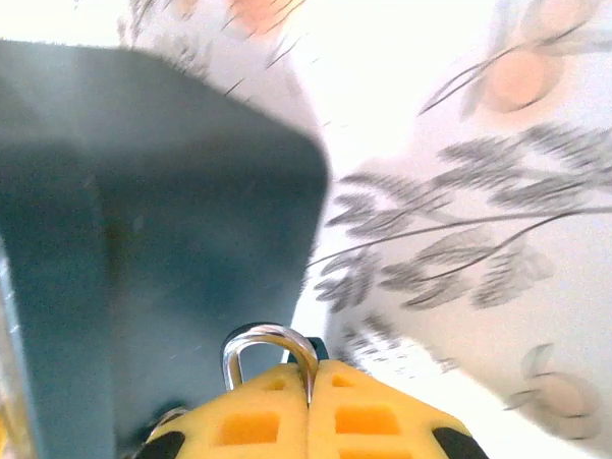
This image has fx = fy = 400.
[request] Next: the padlock @ (x=267, y=333) or the spot at (x=281, y=51), which is closer to the camera?
[reply] The padlock @ (x=267, y=333)
[request] Estimate how far from the lens the spot at (x=380, y=324) is.
[reply] 0.105 m
[request] Distance between the padlock @ (x=267, y=333) and the spot at (x=458, y=139) please
[reply] 0.057 m
[request] how far away is the spot at (x=375, y=230) from the camera in this shot
[reply] 0.100 m
